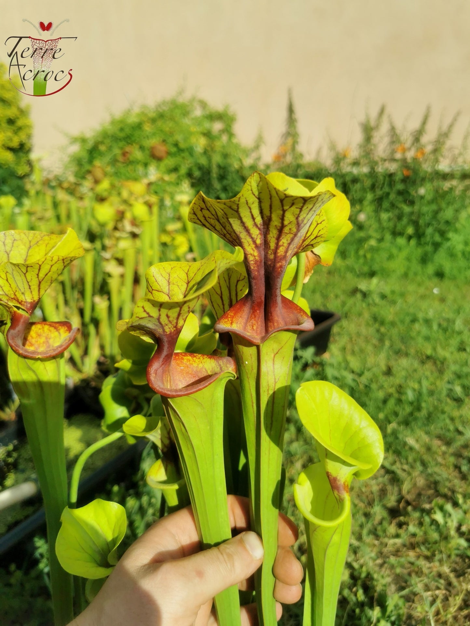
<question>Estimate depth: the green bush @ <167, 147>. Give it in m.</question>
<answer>2.82 m</answer>
